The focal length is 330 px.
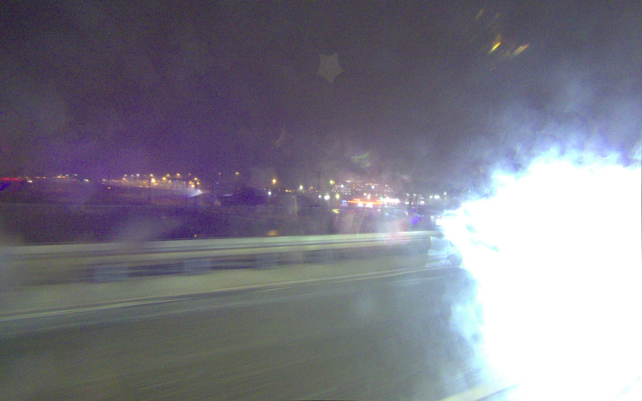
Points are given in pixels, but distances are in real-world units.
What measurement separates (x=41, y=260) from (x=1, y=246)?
2.23m

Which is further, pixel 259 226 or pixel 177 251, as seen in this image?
pixel 259 226

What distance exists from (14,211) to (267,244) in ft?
12.1

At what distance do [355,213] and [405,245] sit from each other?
2.79m

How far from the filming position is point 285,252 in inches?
311

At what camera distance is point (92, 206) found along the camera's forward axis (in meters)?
7.50

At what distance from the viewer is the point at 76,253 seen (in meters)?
4.94

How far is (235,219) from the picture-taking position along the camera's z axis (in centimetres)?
906

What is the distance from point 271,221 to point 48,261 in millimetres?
5392

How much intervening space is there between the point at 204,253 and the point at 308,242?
2044mm

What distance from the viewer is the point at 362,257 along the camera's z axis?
7.70 meters

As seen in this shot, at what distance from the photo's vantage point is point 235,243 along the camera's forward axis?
6107 mm

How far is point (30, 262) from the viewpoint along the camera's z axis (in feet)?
15.2

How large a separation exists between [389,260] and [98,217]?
6.77m

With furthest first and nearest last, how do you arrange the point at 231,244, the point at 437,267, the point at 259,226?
the point at 259,226
the point at 437,267
the point at 231,244

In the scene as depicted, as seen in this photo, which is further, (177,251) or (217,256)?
(217,256)

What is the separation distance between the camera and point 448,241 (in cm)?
1052

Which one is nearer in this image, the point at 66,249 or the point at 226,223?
the point at 66,249

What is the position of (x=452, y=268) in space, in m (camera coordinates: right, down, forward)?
(2.93, 1.43, 7.50)

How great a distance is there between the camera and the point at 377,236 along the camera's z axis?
303 inches

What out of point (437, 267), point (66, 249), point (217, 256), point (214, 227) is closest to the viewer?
point (66, 249)

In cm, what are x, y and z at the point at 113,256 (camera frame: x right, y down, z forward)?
(-327, 80, 513)

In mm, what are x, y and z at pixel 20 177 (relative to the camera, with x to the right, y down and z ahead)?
(-48254, -3858, 52426)
